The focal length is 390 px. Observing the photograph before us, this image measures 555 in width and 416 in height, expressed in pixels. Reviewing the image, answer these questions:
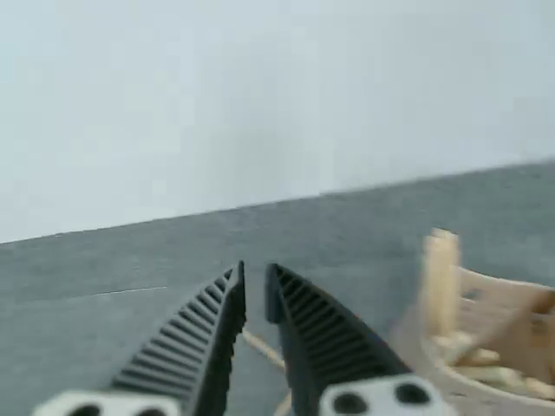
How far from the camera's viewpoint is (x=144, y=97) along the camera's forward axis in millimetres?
342

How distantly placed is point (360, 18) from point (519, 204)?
0.346 meters

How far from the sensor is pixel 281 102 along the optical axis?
1.252 ft

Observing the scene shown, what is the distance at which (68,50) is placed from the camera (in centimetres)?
29.8

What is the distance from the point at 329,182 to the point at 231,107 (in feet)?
0.568

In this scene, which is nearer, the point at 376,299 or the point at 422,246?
the point at 376,299

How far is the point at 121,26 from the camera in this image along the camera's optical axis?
0.294 meters

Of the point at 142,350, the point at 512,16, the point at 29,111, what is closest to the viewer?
the point at 142,350

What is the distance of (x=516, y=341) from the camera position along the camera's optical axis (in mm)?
277

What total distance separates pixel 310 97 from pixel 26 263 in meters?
0.343

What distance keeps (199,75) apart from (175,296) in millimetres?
218

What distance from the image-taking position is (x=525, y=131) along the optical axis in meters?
0.511

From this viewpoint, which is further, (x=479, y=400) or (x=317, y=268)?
(x=317, y=268)

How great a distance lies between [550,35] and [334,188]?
277mm

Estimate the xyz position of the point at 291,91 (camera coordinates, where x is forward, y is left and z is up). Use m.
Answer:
(0.375, -0.015, 0.112)

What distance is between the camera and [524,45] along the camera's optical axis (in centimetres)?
40.5

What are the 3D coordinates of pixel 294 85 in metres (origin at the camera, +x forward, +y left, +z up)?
(0.371, -0.018, 0.117)

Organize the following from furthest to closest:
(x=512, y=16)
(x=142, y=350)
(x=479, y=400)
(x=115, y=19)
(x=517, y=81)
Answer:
(x=517, y=81), (x=512, y=16), (x=115, y=19), (x=479, y=400), (x=142, y=350)

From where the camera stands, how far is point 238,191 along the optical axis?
0.458m

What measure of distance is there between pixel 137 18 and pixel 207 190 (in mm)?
195

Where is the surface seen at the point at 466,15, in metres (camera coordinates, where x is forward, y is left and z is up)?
(0.362, -0.176, 0.178)

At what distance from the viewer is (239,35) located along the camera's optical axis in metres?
0.322

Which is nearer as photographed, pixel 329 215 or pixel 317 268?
pixel 317 268
